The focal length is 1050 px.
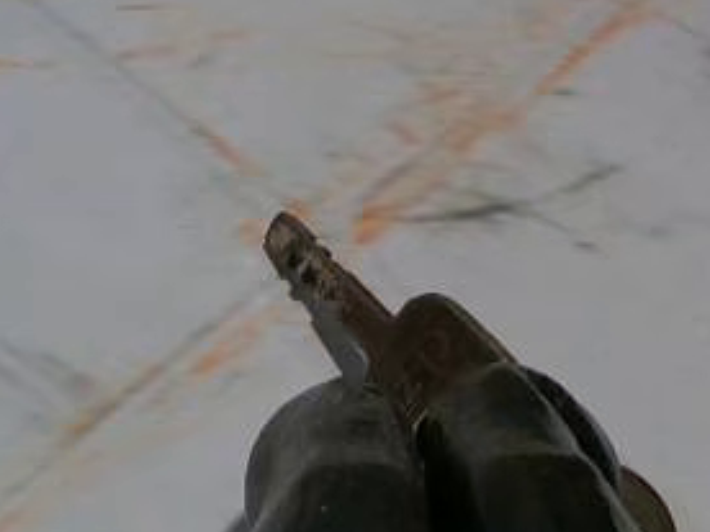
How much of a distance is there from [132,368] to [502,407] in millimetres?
48

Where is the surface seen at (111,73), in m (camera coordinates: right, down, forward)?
(-0.038, -0.029, 0.163)

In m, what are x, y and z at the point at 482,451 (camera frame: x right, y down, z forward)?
(0.010, 0.014, 0.079)

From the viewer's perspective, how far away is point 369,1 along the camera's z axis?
19.3 cm

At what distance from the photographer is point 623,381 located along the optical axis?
0.436 ft

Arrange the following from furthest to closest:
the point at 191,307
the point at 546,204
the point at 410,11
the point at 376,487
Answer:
the point at 410,11 → the point at 546,204 → the point at 191,307 → the point at 376,487

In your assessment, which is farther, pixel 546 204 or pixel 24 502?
pixel 546 204

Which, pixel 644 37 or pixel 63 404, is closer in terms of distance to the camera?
pixel 63 404

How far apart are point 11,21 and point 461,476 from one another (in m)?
0.123

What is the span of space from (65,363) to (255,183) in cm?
4.2

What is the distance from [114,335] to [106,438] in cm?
1.5

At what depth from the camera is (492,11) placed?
19.9 centimetres

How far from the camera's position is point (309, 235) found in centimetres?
14.2

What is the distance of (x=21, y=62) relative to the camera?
0.529 ft

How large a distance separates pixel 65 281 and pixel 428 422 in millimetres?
53

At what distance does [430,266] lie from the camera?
0.467 ft

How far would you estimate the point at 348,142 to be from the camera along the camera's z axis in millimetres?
161

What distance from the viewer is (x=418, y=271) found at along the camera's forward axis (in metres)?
0.141

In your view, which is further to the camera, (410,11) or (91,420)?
(410,11)

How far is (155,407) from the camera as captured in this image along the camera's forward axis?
4.58 inches

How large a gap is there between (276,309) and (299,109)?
0.046 meters

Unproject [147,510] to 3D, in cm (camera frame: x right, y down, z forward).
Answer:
(-2.2, 2.5, 10.6)

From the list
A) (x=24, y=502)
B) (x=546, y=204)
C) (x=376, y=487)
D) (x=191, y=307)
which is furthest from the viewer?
(x=546, y=204)
